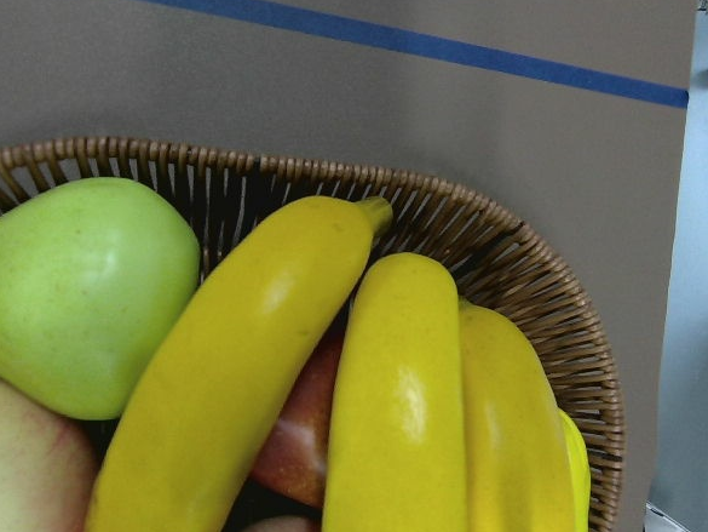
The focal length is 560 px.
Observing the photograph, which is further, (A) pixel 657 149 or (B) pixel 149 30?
(A) pixel 657 149

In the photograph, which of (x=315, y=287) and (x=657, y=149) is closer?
(x=315, y=287)

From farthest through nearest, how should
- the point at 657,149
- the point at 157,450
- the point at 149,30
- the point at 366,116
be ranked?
the point at 657,149 > the point at 366,116 > the point at 149,30 > the point at 157,450

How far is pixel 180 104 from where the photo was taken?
8.85 inches

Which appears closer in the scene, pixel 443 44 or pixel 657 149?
pixel 443 44

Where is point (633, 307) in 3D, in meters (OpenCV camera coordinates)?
(0.143, 0.021, 0.288)

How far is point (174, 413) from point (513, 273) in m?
0.154

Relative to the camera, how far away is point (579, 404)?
0.791 ft

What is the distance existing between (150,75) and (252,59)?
4.1 centimetres

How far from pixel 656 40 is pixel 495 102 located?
9.7 centimetres

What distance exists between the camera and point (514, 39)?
264 mm

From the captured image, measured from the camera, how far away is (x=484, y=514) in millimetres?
142

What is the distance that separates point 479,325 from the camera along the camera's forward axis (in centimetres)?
17.7

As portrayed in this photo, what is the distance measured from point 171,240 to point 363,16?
14.0cm

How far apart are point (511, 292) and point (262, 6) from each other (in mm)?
160

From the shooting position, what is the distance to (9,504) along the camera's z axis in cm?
14.7

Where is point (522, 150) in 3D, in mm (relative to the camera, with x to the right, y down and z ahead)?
(80, -55, 267)

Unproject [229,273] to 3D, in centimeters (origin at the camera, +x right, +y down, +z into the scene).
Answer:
(-3.3, 0.2, 14.7)

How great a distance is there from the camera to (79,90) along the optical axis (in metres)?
0.214

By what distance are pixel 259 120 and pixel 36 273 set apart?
11.5 centimetres

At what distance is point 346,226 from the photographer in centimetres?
16.4

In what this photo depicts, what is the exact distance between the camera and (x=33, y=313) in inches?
5.82

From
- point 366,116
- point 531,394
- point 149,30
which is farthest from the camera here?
point 366,116
